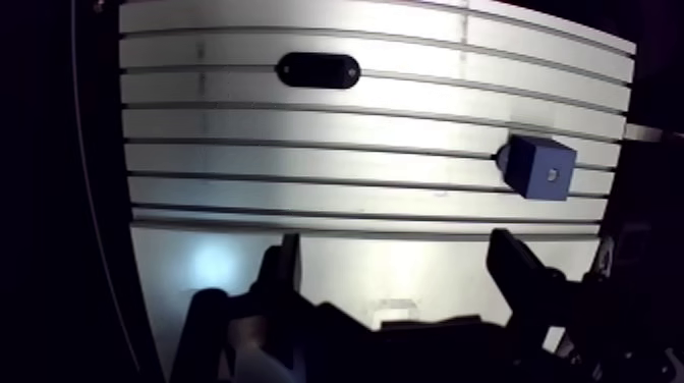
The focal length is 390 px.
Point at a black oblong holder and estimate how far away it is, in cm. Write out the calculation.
Location: (319, 70)
Edges: (274, 68), (360, 72)
Size in pixels = √((360 - 274)² + (72 - 68)²) = 86 px
Physical size ≈ 10.8 cm
Distance from the camera = focal length × physical size / size in pixels = 390 × 10.8 / 86 = 49.0 cm
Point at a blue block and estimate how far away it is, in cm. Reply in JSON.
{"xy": [539, 168], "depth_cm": 46.5}
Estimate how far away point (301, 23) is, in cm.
46.0
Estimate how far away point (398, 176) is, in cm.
53.8
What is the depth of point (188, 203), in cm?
54.0
